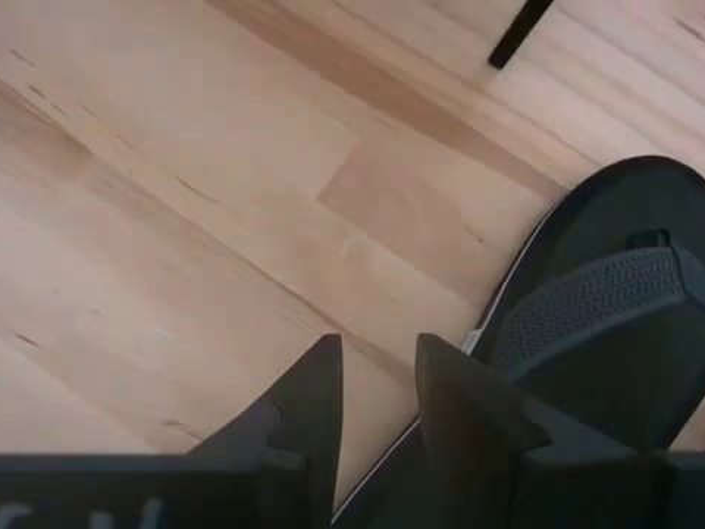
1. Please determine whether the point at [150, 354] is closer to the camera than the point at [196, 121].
Yes.
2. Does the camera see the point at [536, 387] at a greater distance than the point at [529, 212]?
No.
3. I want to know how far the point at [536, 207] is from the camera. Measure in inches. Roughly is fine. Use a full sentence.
The camera is separated from the point at [536, 207] by 11 in.
